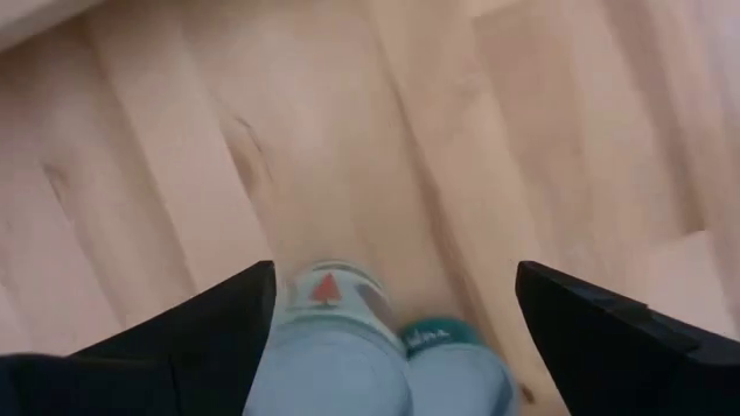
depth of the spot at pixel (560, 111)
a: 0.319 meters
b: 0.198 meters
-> b: 0.198 meters
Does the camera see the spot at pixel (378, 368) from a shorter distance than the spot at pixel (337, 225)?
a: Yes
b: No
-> a: Yes
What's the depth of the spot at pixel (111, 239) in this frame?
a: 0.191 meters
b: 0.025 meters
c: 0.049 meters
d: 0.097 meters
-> a: 0.191 meters
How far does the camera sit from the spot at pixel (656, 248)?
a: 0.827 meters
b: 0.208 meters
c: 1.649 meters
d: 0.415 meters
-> b: 0.208 meters
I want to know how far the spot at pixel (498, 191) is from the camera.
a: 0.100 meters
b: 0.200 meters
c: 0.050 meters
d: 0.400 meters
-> b: 0.200 meters
